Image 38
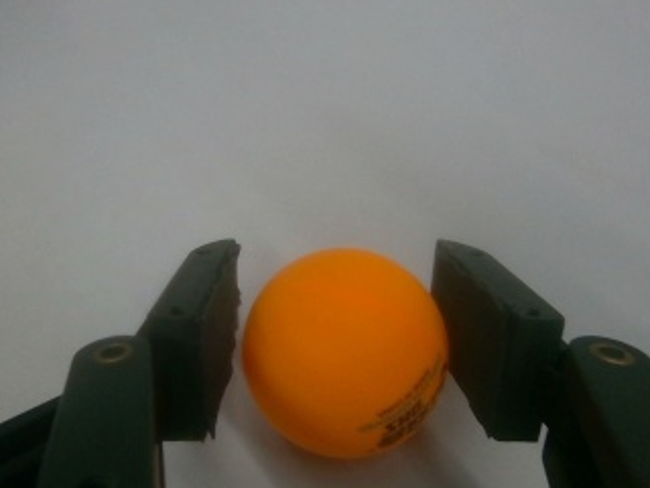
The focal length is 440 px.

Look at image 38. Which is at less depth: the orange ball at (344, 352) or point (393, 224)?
Between the orange ball at (344, 352) and point (393, 224), the one that comes first in depth is the orange ball at (344, 352).

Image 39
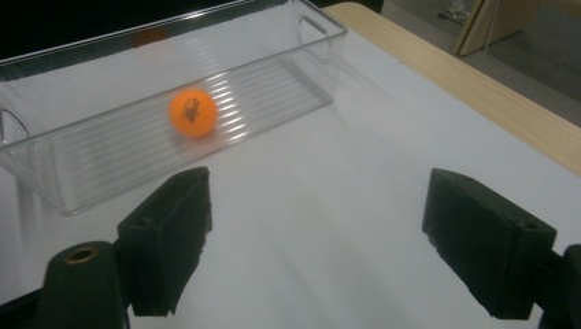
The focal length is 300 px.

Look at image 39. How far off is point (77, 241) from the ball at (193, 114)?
The estimated distance from point (77, 241) to the ball at (193, 114) is 4.8 inches.

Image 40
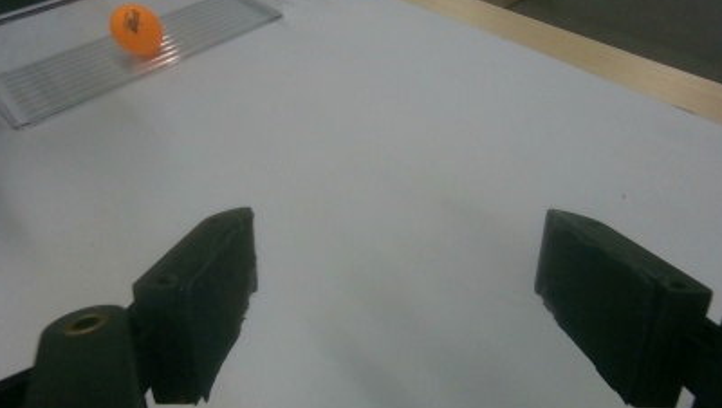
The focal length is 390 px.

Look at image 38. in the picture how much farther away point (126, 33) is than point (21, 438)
The distance from the camera to point (126, 33) exceeds that to point (21, 438) by 4.4 inches.

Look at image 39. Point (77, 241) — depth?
The estimated depth of point (77, 241) from the camera is 8.1 inches.

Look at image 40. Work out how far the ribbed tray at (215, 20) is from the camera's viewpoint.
The distance from the camera to the ribbed tray at (215, 20) is 15.4 inches.

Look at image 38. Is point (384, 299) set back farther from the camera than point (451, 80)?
no

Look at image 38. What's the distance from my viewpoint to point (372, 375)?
The picture puts point (372, 375) at a depth of 2.8 inches.

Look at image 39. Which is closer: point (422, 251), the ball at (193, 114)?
Of the ball at (193, 114) and point (422, 251), the one nearer the lens is point (422, 251).

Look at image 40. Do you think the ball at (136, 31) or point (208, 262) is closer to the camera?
Checking the ball at (136, 31) against point (208, 262), the one with less depth is point (208, 262).

